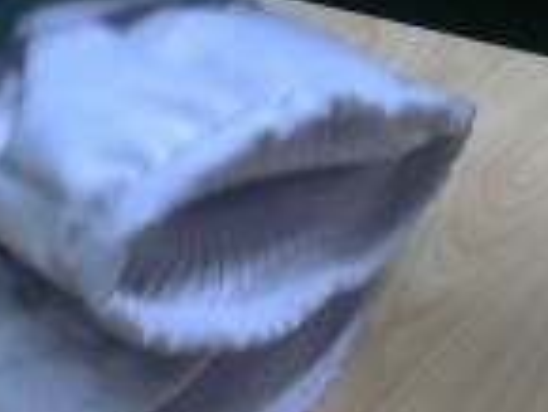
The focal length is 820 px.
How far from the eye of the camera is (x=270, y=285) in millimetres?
152

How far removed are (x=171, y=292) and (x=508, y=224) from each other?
16.5 cm

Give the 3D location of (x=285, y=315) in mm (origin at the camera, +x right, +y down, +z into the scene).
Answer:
(2, 20, 151)

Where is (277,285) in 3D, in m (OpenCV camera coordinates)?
(0.000, 0.015, 0.154)

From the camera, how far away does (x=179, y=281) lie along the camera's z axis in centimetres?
13.5

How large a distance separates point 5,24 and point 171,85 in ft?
0.105

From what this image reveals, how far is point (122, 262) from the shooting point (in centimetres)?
12.1

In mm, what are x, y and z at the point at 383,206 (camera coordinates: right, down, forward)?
(22, 0, 179)

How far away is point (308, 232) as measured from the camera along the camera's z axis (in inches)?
6.34

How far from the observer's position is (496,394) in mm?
198

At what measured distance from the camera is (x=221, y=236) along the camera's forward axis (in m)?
0.143

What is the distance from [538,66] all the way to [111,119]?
309mm

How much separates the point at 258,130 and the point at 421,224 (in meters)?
0.143

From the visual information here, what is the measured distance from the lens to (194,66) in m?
0.148

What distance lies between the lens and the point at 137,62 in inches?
5.72

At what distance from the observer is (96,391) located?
141mm
